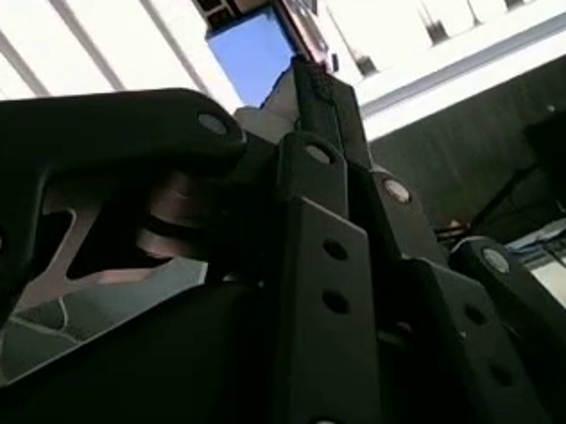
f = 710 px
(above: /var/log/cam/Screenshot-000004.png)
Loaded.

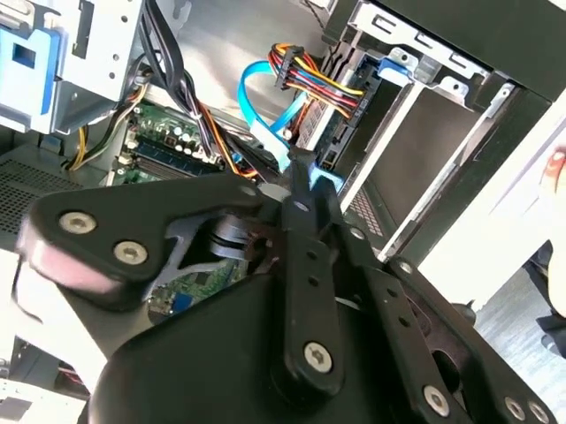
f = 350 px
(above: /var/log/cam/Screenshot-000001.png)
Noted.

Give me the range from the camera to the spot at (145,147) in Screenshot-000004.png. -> Approx. 3.9 inches.
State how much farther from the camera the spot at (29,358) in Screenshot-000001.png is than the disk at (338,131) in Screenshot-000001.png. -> Approx. 4.6 inches.
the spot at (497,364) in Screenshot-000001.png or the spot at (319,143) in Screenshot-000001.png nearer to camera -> The spot at (497,364) in Screenshot-000001.png.
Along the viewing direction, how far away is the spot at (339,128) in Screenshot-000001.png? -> Approx. 8.6 inches.
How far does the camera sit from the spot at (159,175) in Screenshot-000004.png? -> Approx. 4.1 inches.
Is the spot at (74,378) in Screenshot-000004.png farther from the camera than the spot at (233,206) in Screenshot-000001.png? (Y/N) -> N.
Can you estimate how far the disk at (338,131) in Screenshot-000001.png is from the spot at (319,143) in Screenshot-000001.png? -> Approx. 0.8 inches.
